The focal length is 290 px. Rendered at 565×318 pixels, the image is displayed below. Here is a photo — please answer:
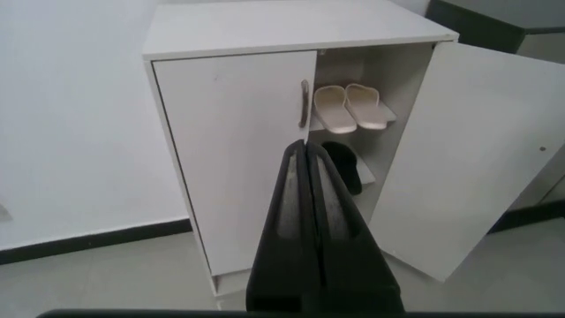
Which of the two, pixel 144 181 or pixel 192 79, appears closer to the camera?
pixel 192 79

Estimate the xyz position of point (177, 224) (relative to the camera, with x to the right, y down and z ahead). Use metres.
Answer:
(-0.347, 0.208, 0.976)

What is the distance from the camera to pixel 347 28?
0.461m

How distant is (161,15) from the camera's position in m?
0.486

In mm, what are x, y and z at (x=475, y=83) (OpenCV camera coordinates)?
(323, -132, 480)

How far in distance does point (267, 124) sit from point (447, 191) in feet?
1.376

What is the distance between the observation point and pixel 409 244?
0.767 meters

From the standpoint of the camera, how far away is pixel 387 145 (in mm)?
687

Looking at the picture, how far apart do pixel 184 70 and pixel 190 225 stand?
71.9cm

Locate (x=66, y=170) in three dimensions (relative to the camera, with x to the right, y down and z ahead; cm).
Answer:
(-55.9, 2.1, 75.4)

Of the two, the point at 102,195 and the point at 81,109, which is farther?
the point at 102,195

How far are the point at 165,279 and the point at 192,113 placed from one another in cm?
67.9

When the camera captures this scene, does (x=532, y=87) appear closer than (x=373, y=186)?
Yes

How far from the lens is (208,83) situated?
0.408 meters

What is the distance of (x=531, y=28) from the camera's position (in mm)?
509

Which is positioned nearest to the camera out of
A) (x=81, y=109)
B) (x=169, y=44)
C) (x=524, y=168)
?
(x=169, y=44)

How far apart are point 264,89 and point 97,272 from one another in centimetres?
85.0

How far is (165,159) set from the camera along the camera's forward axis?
796 mm

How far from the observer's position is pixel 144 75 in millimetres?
638

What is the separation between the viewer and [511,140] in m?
0.498

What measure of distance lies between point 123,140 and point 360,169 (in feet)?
2.056

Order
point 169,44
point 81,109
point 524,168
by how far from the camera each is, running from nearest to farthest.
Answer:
point 169,44, point 524,168, point 81,109

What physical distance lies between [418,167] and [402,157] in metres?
0.040
